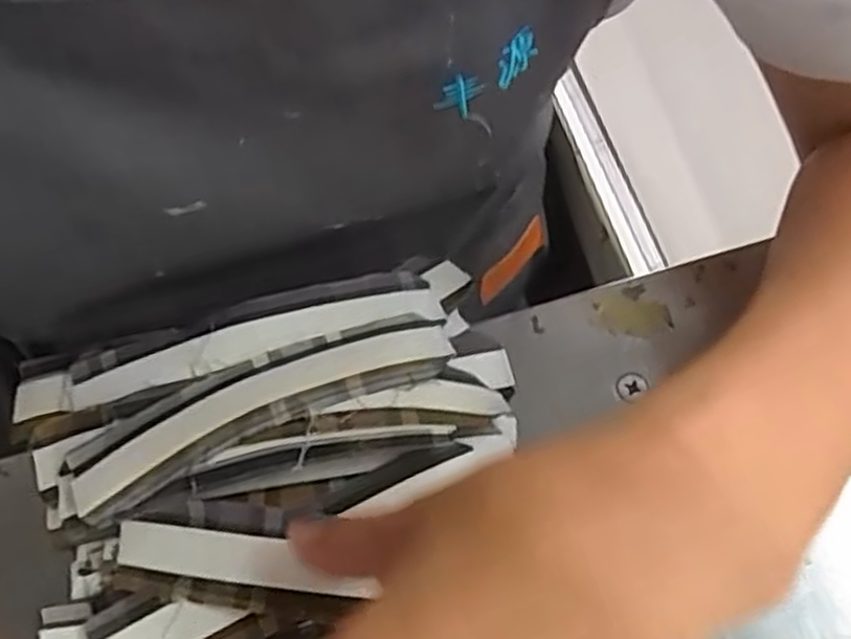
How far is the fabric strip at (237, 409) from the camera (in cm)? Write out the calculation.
Edges: (73, 499), (438, 325)
Actual span ≈ 14.3 cm
Span in the image = √((438 - 73)² + (499 - 325)²) = 404 px
Focal length ≈ 810 px
Distance from the camera = focal length × actual span / span in the image = 810 × 14.3 / 404 = 28.7 cm
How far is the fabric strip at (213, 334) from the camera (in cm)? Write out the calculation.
Edges: (15, 392), (470, 278)
Actual span ≈ 17.8 cm
Span in the image = √((470 - 15)² + (392 - 278)²) = 469 px
Distance from the camera = focal length × actual span / span in the image = 810 × 17.8 / 469 = 30.7 cm
